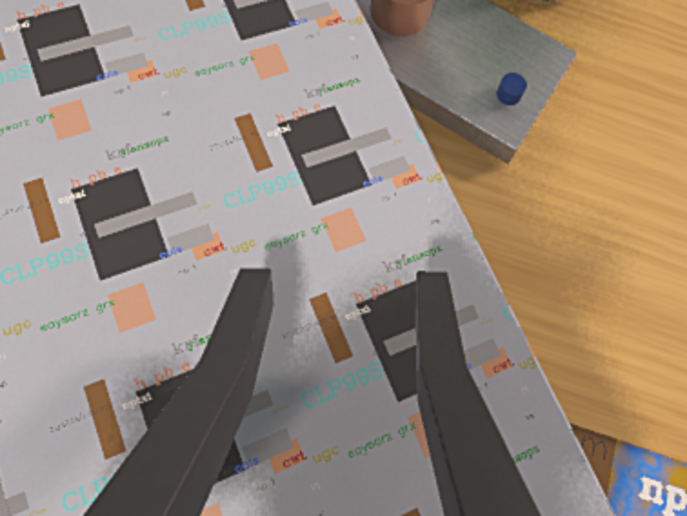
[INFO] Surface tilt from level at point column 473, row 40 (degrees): 0
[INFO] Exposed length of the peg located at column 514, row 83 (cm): 0.8
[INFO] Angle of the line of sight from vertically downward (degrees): 20
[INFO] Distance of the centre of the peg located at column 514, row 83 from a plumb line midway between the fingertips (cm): 13.4
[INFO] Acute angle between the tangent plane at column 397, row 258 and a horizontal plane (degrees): 0
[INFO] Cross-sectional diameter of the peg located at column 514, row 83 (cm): 1.0
